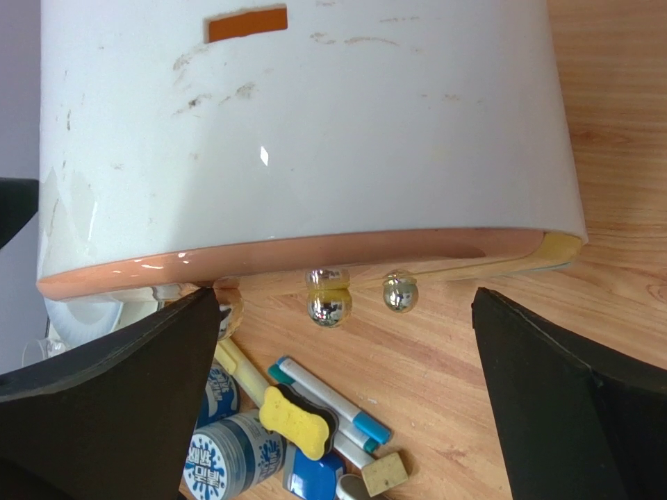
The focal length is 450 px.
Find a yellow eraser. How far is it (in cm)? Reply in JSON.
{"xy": [300, 421], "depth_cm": 37.0}
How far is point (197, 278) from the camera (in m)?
0.114
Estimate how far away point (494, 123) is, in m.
0.117
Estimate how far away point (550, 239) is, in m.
0.128
